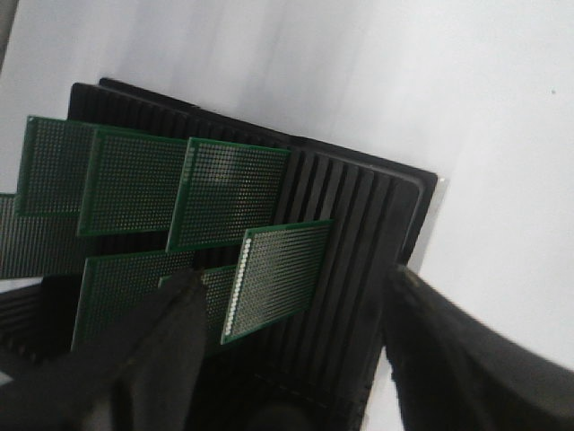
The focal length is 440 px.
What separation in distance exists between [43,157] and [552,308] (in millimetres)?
308

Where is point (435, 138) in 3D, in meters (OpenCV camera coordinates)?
(0.093, -0.036, 0.277)

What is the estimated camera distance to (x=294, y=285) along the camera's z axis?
0.831 ft

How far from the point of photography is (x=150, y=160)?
0.857ft

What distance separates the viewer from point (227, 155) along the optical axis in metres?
0.235

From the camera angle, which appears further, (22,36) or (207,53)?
(22,36)

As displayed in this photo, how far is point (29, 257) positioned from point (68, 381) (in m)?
0.268

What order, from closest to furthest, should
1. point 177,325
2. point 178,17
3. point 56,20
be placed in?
point 177,325, point 178,17, point 56,20

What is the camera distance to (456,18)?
27.4 centimetres

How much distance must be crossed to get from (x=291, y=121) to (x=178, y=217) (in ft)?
0.396

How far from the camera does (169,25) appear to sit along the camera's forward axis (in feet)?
1.115

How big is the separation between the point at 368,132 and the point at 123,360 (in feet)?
0.788

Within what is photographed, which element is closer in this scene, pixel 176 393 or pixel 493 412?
pixel 493 412

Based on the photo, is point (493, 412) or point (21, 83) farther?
point (21, 83)

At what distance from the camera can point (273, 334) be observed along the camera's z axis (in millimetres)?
285

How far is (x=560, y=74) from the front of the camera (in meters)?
0.255

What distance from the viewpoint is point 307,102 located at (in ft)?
0.997

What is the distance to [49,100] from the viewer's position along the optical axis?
1.235 ft

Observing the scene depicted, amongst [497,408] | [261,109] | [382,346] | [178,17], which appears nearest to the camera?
[497,408]

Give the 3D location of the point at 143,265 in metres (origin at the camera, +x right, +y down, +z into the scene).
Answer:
(-0.088, 0.042, 0.268)

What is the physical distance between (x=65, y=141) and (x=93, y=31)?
144 mm

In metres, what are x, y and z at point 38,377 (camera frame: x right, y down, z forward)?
(-0.039, 0.028, 0.069)

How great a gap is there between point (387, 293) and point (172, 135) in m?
0.225
